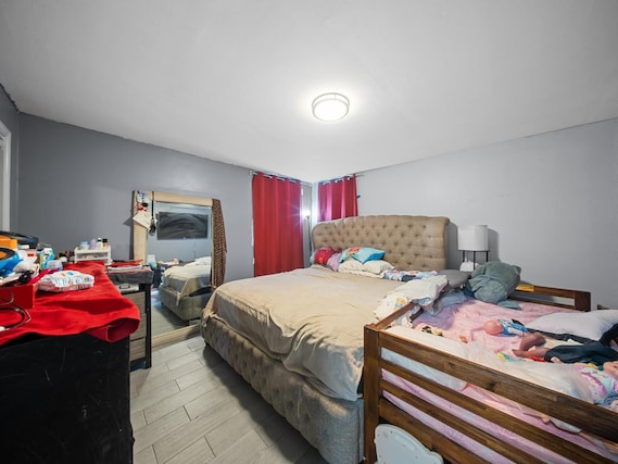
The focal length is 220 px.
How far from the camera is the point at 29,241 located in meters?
1.53

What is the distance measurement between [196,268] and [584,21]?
12.7 feet

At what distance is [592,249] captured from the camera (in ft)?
6.93

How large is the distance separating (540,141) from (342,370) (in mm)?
3075

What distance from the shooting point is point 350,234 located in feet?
12.0

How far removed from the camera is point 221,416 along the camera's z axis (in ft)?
5.18

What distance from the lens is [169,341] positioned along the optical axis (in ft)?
8.65

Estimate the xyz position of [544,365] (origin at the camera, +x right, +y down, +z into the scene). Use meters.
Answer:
(0.95, 0.54, 0.87)

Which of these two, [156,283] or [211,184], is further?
[211,184]

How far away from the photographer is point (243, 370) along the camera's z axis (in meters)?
1.86

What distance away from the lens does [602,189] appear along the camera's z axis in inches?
80.9

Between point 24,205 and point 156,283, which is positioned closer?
point 24,205

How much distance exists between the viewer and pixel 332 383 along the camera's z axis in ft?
3.98

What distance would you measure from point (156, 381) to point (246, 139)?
253cm

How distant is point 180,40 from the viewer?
4.06 feet

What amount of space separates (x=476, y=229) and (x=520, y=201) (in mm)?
643

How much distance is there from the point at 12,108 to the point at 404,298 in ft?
11.7

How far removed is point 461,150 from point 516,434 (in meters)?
2.96

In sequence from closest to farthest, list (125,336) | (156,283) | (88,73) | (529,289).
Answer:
1. (125,336)
2. (88,73)
3. (529,289)
4. (156,283)

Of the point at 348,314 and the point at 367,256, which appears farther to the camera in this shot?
the point at 367,256

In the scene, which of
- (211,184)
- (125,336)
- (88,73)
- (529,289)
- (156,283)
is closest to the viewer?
(125,336)

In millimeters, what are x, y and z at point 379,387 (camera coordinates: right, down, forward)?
(362, 796, 1114)

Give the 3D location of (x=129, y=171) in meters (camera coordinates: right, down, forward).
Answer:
(-2.10, -0.71, 2.55)
